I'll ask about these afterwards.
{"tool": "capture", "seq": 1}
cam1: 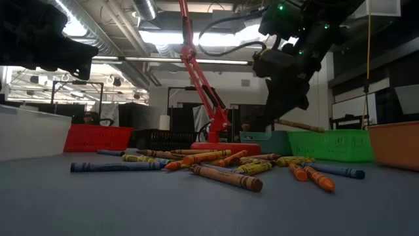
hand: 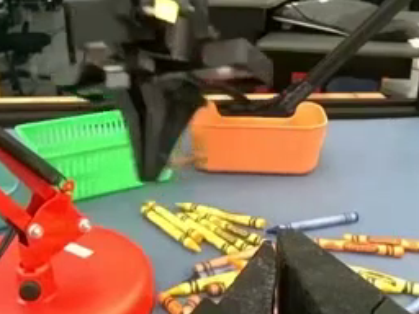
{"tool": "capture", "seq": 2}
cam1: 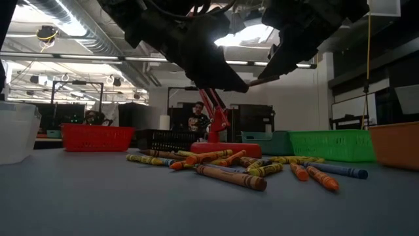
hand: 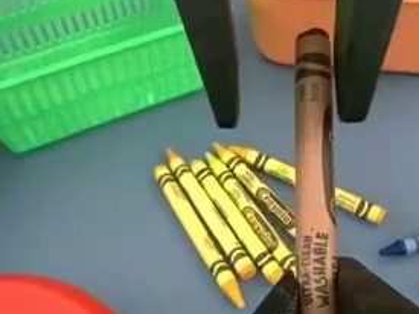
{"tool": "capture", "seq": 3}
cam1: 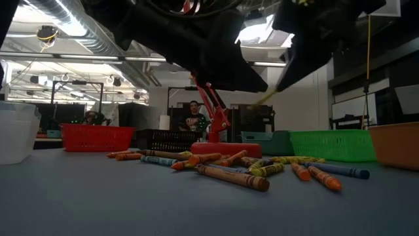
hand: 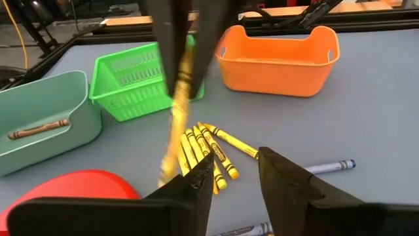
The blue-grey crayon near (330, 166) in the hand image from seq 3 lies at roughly 8.2 inches from the camera.
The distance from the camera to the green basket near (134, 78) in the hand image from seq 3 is 14.1 inches.
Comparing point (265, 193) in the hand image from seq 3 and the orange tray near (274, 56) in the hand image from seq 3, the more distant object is the orange tray near (274, 56) in the hand image from seq 3.
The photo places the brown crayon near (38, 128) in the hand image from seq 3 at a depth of 11.7 inches.
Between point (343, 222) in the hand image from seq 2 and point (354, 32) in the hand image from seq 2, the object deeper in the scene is point (343, 222) in the hand image from seq 2.
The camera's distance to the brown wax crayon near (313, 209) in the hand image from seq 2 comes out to 3.9 inches.
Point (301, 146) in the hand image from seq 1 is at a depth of 22.7 inches.
